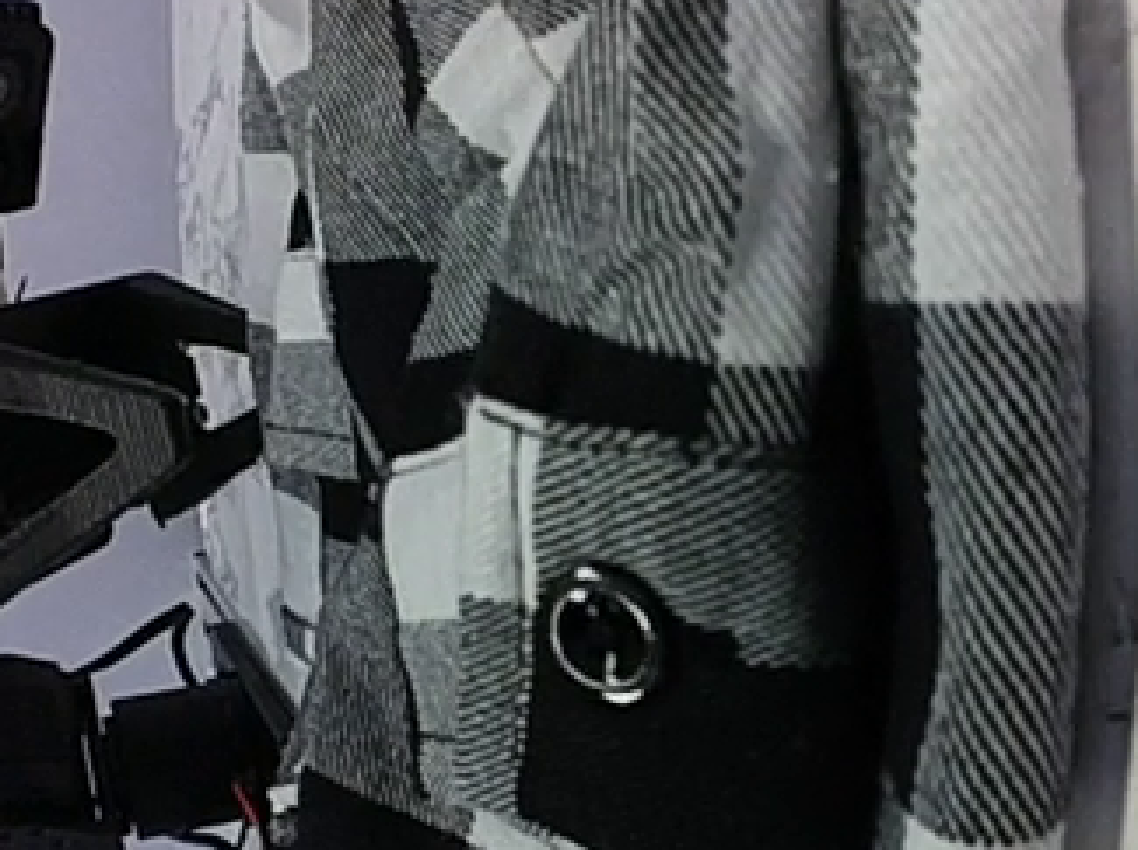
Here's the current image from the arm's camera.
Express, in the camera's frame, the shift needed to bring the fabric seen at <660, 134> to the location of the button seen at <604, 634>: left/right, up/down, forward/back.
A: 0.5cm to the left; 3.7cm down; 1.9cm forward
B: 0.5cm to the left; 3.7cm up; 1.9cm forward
A
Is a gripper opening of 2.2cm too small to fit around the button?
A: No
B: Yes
A
